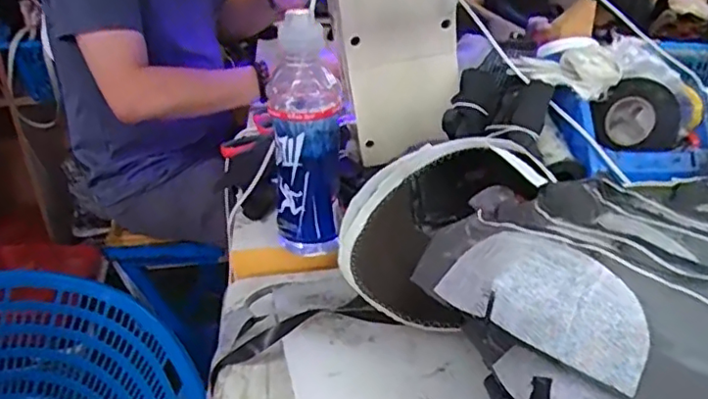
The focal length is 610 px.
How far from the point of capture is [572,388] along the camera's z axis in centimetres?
33.2

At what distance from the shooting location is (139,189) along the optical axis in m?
1.08

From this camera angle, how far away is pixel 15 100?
1379mm

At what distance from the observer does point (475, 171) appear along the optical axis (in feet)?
2.03

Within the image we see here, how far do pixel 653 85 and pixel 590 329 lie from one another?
48.0 cm

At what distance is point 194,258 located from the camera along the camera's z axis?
1177 millimetres

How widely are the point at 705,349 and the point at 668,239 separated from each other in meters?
0.08

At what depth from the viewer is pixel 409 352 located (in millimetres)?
474

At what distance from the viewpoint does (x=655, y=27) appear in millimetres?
2032

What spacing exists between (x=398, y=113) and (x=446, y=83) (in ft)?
0.22

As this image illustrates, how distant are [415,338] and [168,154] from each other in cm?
70.0

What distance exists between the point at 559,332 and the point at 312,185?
31.6 centimetres

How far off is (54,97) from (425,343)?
4.169ft

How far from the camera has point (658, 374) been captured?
12.14 inches

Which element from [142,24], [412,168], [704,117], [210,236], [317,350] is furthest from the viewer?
[142,24]

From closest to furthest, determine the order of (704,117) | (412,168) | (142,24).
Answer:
1. (412,168)
2. (704,117)
3. (142,24)

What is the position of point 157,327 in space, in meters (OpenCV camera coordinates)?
(-0.420, 0.274, 1.292)

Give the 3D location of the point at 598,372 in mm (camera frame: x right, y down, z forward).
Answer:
(126, 89, 317)

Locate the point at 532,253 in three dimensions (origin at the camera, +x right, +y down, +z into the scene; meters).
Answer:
(0.102, 0.031, 0.352)

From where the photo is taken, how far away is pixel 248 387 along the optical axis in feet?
1.60

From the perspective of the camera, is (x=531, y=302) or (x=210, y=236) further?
(x=210, y=236)

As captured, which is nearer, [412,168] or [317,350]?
[317,350]
